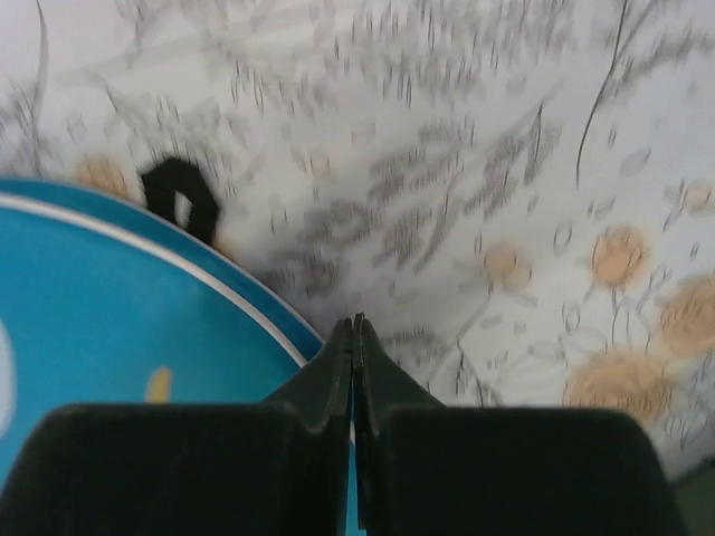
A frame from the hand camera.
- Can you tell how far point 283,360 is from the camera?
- ~15.0 centimeters
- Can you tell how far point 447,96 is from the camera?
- ~13.3 centimeters
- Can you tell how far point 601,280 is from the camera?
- ~14.8 centimeters
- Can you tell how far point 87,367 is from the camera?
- ~15.7 centimeters
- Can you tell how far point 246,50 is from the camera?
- ~13.2 centimeters
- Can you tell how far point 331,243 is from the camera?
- ~14.9 centimeters
